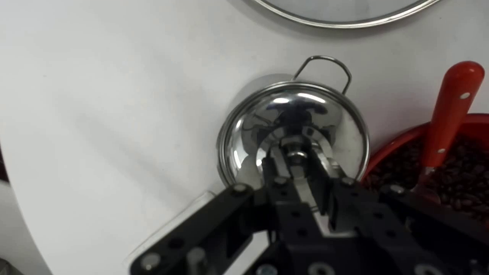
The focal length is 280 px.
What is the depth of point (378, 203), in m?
0.11
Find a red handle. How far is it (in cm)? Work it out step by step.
Position in the image: (464, 75)
Opposite edges: (434, 107), (462, 120)
Apparent size = √((462 − 434)² + (120 − 107)²) = 31 px
True size ≈ 1.7 cm
Distance from the camera = focal length × true size ÷ apparent size = 280 × 1.7 ÷ 31 = 15.4 cm
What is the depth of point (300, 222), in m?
0.09
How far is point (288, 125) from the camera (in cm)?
17.7
